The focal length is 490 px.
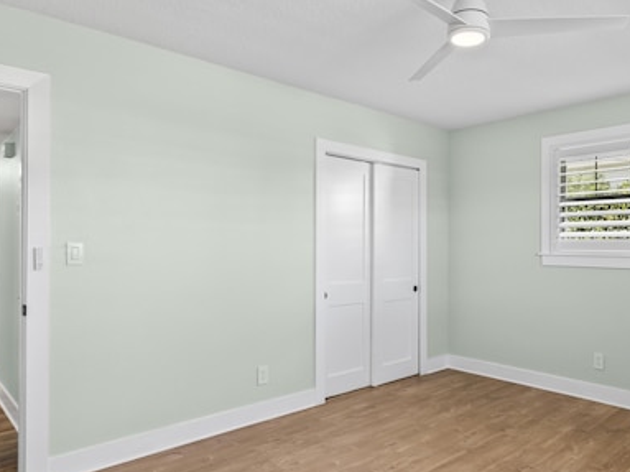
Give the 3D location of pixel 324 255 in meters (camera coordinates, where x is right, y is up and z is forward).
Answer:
(0.10, -0.16, 4.15)

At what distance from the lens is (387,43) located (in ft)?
9.75

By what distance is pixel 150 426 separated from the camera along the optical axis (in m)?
3.27

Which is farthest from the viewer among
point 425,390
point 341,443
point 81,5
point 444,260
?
point 444,260

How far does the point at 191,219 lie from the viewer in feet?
11.3

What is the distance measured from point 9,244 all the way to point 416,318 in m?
3.60

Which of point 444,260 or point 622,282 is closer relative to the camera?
point 622,282

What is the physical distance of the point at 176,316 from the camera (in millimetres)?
3387

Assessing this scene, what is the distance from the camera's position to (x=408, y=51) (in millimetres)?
3070

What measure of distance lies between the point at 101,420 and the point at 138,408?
21 cm

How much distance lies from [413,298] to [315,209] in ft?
5.08

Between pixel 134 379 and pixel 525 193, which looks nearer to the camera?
pixel 134 379

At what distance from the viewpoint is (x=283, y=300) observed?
3.90m

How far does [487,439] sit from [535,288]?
1697mm

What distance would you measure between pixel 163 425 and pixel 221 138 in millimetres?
1938

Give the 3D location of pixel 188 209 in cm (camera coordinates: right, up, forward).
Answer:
(-82, 18, 344)

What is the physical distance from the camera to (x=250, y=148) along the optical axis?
3.72 m

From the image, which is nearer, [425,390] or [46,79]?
[46,79]

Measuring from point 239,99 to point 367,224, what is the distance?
164 centimetres

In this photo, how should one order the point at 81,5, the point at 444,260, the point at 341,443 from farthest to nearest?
the point at 444,260 → the point at 341,443 → the point at 81,5

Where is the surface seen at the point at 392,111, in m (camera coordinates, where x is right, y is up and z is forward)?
(0.74, 1.17, 4.51)

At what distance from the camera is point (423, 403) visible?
4.00 meters

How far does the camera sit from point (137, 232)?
3.24 m
